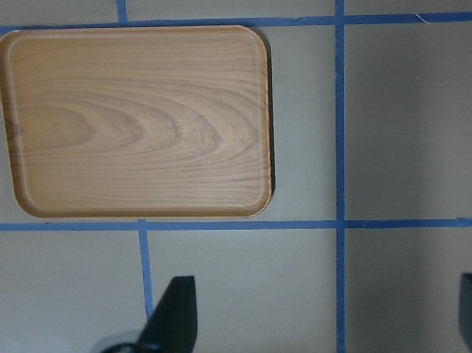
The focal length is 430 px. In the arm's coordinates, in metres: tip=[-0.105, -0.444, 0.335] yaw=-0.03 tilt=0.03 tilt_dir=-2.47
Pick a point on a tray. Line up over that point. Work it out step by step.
Tray: pixel (132, 121)
Where the gripper would land: (311, 139)
Error right in the image ≈ -0.210 m
Error up in the image ≈ 0.024 m
Image right, in the arm's axes = (cos(yaw), sin(yaw)) = (cos(-0.03), sin(-0.03)) = (1.000, -0.030)
Image up, in the arm's axes = (-sin(yaw), cos(yaw)) = (0.030, 1.000)
Move = error right × image right + error up × image up = -0.210 × (1.000, -0.030) + 0.024 × (0.030, 1.000) = (-0.209, 0.030) m
New position = tip + move = (-0.105, -0.444) + (-0.209, 0.030) = (-0.314, -0.414) m
Distance to move = √((-0.209)² + 0.030²) = 0.211 m
Lined up to begin with (within 0.02 m)? 0.211 ≥ 0.02, so no
